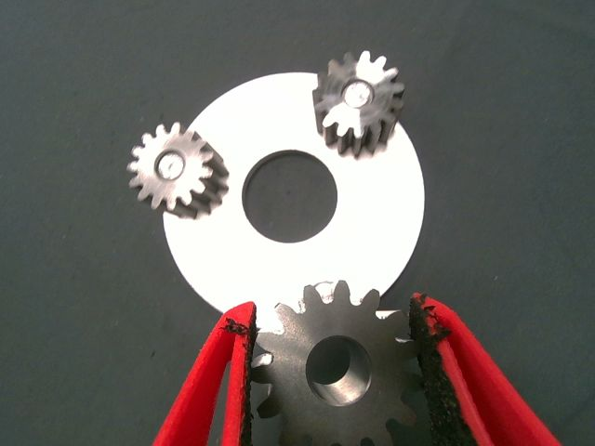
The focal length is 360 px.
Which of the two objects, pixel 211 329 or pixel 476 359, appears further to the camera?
pixel 211 329

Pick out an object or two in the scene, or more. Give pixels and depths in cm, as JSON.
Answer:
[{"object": "round silver plate", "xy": [372, 232], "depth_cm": 18.0}, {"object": "larger gear", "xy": [338, 320], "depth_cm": 8.6}]

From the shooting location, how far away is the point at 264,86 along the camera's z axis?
0.641 ft

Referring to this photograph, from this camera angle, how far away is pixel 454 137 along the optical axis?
192mm

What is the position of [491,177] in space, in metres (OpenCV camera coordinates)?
(0.099, -0.021, 0.187)

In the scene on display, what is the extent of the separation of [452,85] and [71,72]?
22.4 centimetres

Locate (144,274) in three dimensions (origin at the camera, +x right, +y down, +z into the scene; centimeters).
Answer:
(-8.4, 3.0, 18.9)

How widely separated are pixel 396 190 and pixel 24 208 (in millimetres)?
205

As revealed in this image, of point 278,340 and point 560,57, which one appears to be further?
point 560,57

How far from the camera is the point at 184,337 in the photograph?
182mm

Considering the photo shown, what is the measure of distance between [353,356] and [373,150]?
0.116m

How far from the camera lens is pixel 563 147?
0.188 m

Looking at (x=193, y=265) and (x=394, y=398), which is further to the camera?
(x=193, y=265)

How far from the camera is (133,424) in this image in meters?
0.175

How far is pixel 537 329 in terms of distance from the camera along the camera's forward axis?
0.173m

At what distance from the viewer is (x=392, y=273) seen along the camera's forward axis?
176mm

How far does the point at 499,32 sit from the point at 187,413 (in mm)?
238

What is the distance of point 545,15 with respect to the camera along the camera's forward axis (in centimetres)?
20.2
